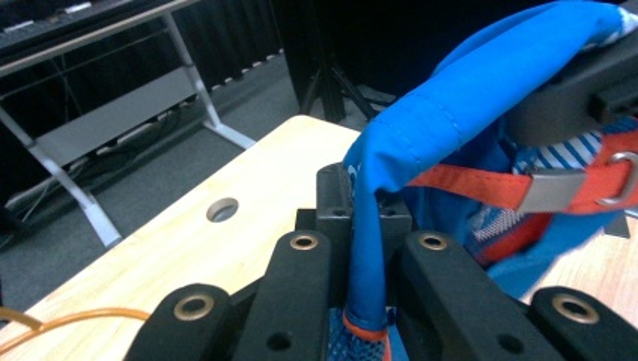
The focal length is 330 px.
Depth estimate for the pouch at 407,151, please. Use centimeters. approx. 9.0 centimeters
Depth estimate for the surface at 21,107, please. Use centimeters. approx. 144.0 centimeters
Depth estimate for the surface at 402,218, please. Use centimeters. approx. 7.9 centimeters
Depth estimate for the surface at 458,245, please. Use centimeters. approx. 7.2 centimeters
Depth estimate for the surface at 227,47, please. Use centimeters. approx. 226.7 centimeters
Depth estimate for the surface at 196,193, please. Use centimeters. approx. 52.7 centimeters
